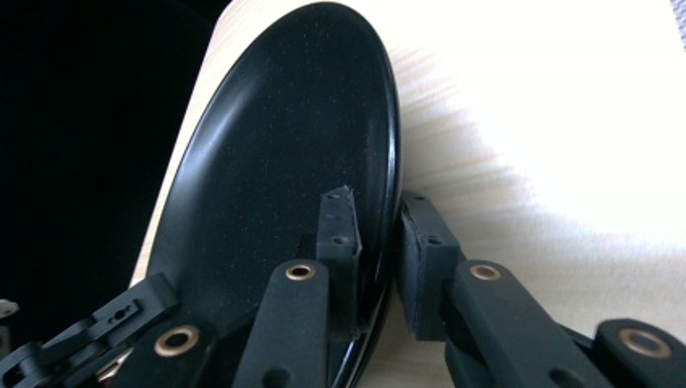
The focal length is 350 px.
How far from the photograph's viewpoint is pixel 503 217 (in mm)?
126

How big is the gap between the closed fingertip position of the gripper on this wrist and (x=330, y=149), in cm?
6.4

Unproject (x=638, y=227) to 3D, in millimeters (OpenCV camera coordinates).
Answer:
(83, 9, 98)

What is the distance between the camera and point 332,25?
0.171 meters

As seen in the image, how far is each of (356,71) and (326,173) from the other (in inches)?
1.89

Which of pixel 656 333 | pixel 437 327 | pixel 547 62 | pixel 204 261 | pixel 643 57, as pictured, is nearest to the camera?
pixel 656 333

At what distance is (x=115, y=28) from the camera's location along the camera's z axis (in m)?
1.049

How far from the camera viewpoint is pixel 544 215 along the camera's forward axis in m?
0.116

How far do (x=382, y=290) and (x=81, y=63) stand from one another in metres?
1.164

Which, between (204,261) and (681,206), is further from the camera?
(204,261)

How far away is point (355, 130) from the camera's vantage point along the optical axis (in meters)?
0.149

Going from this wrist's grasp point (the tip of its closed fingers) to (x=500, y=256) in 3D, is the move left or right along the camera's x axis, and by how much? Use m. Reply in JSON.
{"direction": "right", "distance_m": 0.046}

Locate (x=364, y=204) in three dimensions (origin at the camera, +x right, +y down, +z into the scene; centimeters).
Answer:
(0.7, 0.4, 11.6)

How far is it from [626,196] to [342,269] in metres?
0.089

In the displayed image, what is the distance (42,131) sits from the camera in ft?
2.643

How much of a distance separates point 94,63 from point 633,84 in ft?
3.931

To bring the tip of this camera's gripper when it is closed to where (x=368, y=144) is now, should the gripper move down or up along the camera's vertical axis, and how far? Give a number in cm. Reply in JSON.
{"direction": "up", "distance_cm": 2.5}

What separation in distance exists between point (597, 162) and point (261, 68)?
0.187 metres

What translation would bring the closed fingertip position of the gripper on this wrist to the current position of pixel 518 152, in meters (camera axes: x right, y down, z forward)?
(0.056, -0.022, 0.018)

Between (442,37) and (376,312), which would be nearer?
(376,312)

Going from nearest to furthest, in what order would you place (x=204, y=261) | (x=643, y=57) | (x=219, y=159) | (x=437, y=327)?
(x=437, y=327) < (x=643, y=57) < (x=204, y=261) < (x=219, y=159)

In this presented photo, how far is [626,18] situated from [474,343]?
0.126 meters

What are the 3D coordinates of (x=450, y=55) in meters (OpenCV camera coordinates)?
(0.052, -0.067, 0.170)

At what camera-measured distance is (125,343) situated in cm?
19.8

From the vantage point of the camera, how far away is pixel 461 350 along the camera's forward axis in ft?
0.223

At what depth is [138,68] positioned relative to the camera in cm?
106.0

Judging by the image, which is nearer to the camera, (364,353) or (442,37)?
(364,353)
